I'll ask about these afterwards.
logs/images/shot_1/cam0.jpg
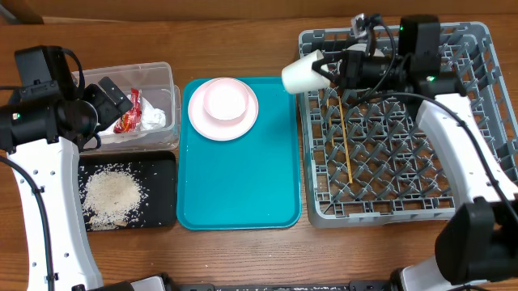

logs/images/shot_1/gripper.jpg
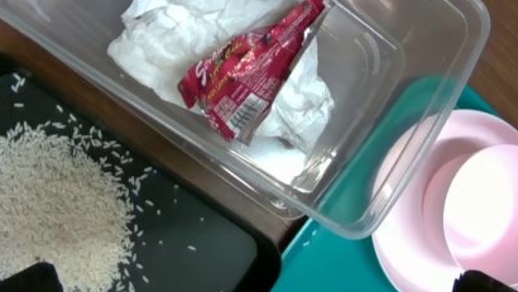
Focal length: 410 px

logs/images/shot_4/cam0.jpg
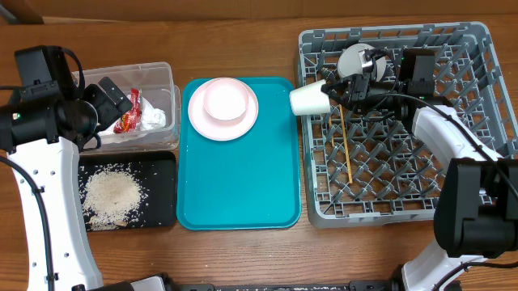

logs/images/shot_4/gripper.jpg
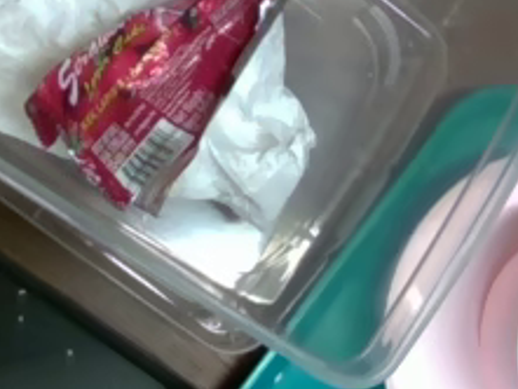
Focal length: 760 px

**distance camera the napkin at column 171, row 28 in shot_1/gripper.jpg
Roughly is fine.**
About 30 cm

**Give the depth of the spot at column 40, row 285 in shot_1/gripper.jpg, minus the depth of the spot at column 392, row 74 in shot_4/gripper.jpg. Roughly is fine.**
-29 cm

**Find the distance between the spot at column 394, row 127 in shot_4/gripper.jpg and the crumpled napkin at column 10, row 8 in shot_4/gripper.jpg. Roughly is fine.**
About 19 cm

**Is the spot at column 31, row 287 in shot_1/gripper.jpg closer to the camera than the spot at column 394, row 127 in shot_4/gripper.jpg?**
Yep

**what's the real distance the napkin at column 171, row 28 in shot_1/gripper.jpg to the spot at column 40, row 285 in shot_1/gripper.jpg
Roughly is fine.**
About 24 cm

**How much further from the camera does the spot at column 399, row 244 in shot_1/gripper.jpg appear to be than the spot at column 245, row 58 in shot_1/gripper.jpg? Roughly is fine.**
About 7 cm

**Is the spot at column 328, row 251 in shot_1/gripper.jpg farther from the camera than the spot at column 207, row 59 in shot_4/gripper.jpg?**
Yep

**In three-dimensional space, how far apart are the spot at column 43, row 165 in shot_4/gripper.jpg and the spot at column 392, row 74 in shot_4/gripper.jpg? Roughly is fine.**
About 17 cm

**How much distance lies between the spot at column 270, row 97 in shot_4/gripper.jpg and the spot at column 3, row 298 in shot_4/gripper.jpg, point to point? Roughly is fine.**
About 15 cm

